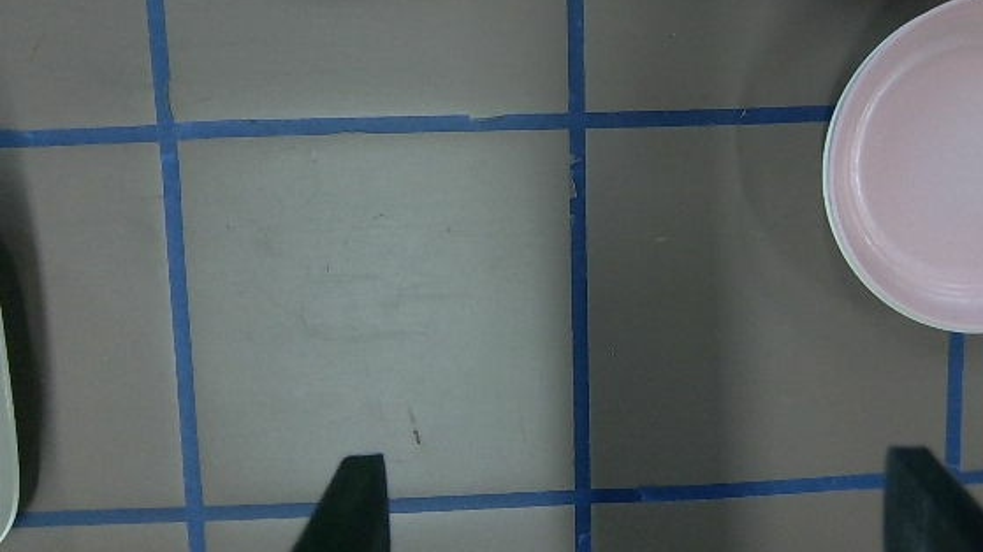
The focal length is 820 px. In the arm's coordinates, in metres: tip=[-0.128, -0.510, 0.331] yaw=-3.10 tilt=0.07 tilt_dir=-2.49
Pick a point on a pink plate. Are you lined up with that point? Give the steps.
Pink plate: at (975, 148)
Where the gripper would land: (559, 231)
Gap right in the picture: about 0.255 m
Gap up in the picture: about 0.045 m
Picture right, in the arm's axes = (cos(yaw), sin(yaw)) = (cos(-3.10), sin(-3.10)) = (-0.999, -0.042)
Picture up, in the arm's axes = (-sin(yaw), cos(yaw)) = (0.042, -0.999)
Move = gap right * picture right + gap up * picture up = 0.255 * (-0.999, -0.042) + 0.045 * (0.042, -0.999) = (-0.253, -0.056) m
Goal = tip + move = (-0.128, -0.510) + (-0.253, -0.056) = (-0.381, -0.566) m
Length of the move = sqrt((-0.253)^2 + (-0.056)^2) = 0.259 m
Lined up (within 0.02 m)? 0.259 >= 0.02, so no
